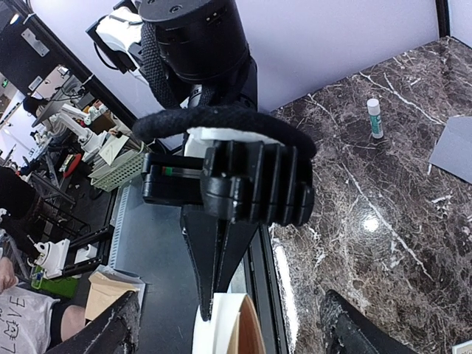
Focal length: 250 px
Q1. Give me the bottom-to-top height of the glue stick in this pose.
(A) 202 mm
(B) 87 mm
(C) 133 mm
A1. (B)

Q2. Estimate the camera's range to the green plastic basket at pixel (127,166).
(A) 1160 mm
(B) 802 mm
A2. (B)

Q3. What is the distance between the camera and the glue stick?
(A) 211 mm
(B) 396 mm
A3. (B)

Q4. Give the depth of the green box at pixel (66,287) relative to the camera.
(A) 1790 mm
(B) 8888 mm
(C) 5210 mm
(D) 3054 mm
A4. (A)

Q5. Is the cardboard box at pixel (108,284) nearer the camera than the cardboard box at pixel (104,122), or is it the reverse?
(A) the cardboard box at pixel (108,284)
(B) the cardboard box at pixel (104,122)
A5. (A)

